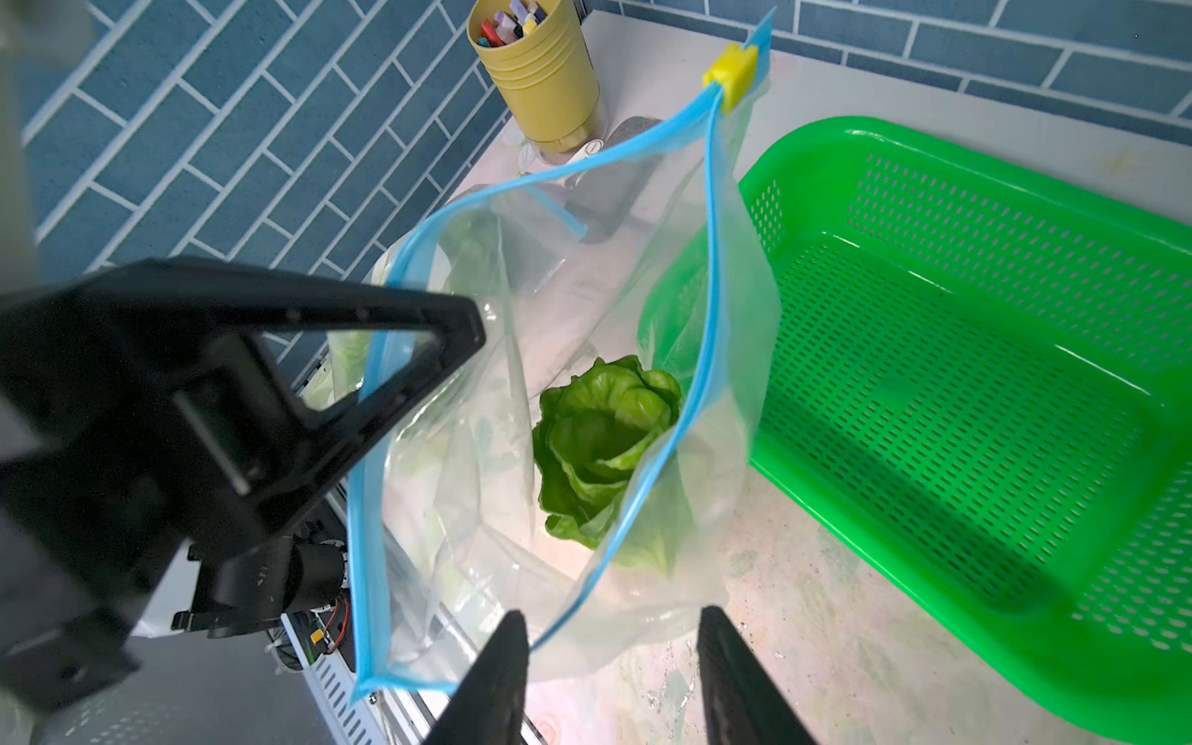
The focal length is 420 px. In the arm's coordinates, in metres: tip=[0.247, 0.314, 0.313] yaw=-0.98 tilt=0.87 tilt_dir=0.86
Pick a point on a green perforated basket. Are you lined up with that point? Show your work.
Green perforated basket: pixel (838, 130)
Spot straight below the gripper: (706, 578)
Offset right in the image ≈ 0.140 m
Offset up in the image ≈ 0.319 m
Image right, in the arm's axes = (cos(yaw), sin(yaw)) = (cos(-0.98), sin(-0.98)) = (0.557, -0.830)
Image up, in the arm's axes = (-sin(yaw), cos(yaw)) = (0.830, 0.557)
Move = offset right × image right + offset up × image up = 0.140 × (0.557, -0.830) + 0.319 × (0.830, 0.557) = (0.343, 0.061) m
Target = tip + move = (0.247, 0.314) + (0.343, 0.061) = (0.590, 0.375) m
Distance to move = √(0.343² + 0.061²) = 0.348 m
Lined up (within 0.02 m)? 0.348 ≥ 0.02, so no
